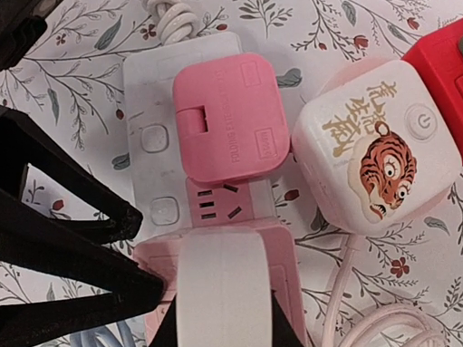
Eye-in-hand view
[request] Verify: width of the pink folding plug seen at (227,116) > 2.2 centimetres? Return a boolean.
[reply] true
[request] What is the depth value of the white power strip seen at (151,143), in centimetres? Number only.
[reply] 17.6
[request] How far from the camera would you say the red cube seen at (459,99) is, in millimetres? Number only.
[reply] 98
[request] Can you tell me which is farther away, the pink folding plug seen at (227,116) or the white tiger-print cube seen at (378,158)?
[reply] pink folding plug
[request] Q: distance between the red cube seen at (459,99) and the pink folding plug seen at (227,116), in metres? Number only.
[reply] 0.108
